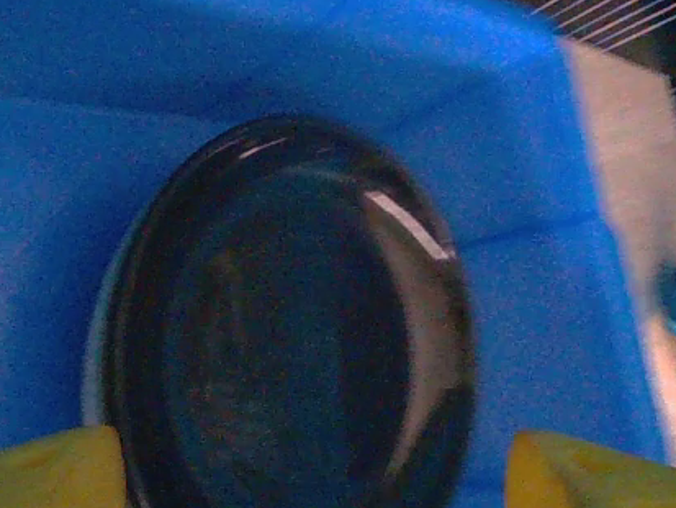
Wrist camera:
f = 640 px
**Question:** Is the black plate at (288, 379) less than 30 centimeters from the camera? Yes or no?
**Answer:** yes

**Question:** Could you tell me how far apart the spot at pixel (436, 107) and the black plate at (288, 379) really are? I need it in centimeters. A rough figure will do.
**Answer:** 13 centimeters

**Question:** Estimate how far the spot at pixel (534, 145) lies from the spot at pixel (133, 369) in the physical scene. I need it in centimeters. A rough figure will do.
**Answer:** 16 centimeters

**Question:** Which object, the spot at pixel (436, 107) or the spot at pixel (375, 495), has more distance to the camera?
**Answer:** the spot at pixel (436, 107)

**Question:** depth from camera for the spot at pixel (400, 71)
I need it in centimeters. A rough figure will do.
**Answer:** 22 centimeters

